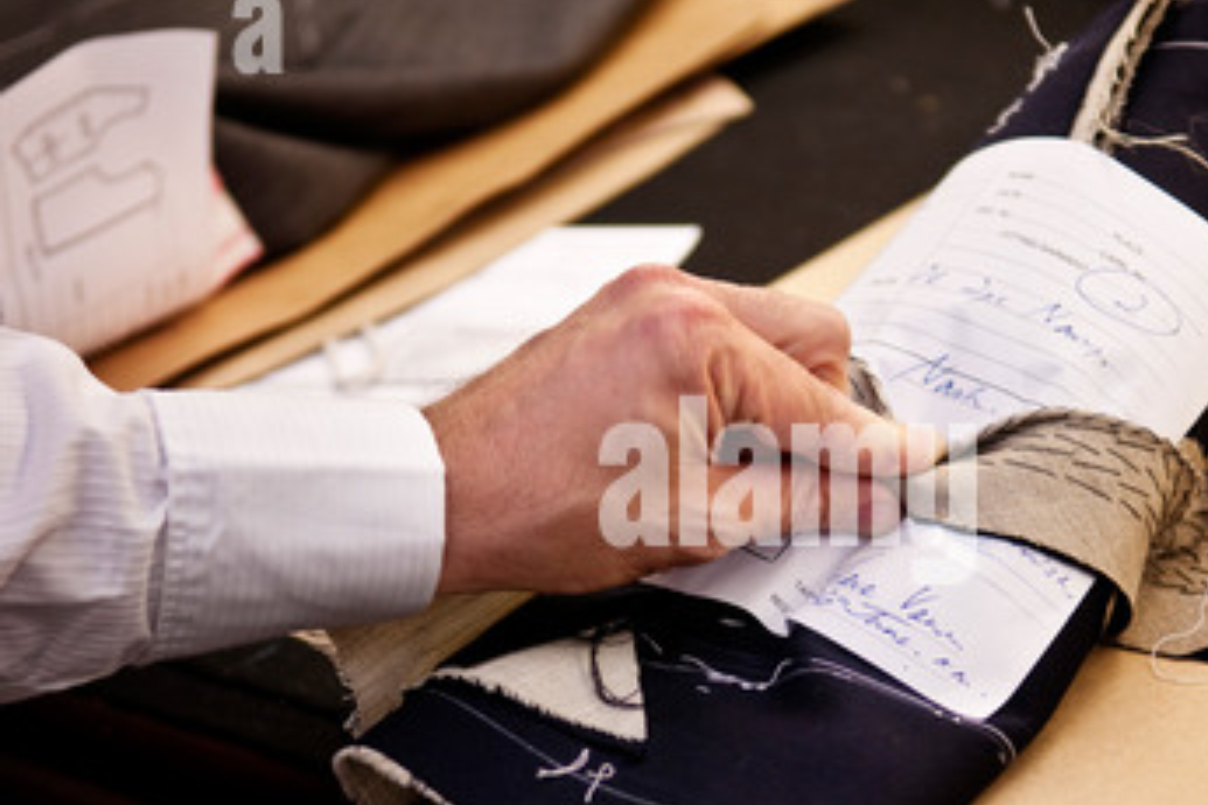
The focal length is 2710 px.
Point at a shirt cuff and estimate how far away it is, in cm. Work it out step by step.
Pixel: (292, 516)
Edges: (166, 544), (442, 481)
Span in pixels = √((442 - 166)² + (544 - 481)²) = 283 px
Real span ≈ 7.5 cm
Depth = focal length · real span / span in pixels = 2710 · 7.5 / 283 = 71.8 cm
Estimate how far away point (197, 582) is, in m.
0.717
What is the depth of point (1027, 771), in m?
0.724
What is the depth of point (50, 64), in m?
0.948
